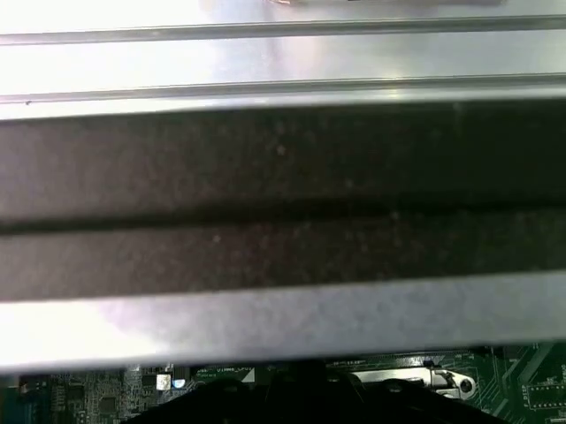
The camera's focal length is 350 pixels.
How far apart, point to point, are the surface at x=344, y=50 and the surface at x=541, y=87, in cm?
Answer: ~12.6 centimetres.
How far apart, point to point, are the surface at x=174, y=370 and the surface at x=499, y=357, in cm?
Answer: ~15.6 centimetres.
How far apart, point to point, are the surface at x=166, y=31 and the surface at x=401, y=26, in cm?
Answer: ~14.6 centimetres.
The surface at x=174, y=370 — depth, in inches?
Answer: ~6.2 inches.
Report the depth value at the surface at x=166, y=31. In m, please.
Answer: ~0.211 metres.
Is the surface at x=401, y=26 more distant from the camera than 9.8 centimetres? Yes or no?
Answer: Yes.
